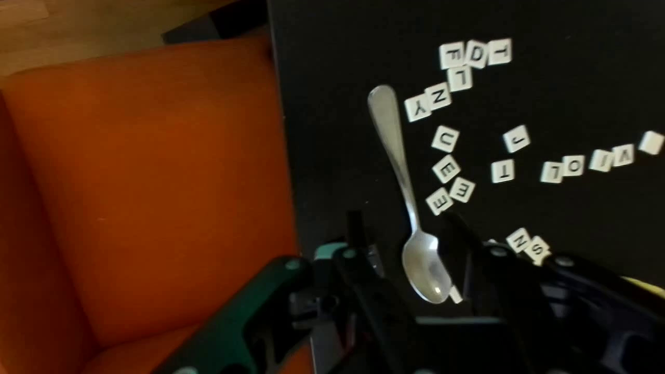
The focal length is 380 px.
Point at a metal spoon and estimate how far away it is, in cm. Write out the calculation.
Position in the image: (426, 271)
Endpoints: (372, 90), (436, 303)
Apparent span = √((436 - 372)² + (303 - 90)²) = 222 px
Real span ≈ 19.5 cm
Distance = focal length × real span / apparent span = 380 × 19.5 / 222 = 33.4 cm
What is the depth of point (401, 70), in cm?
31.1
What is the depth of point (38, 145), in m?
0.653
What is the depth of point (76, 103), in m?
0.651
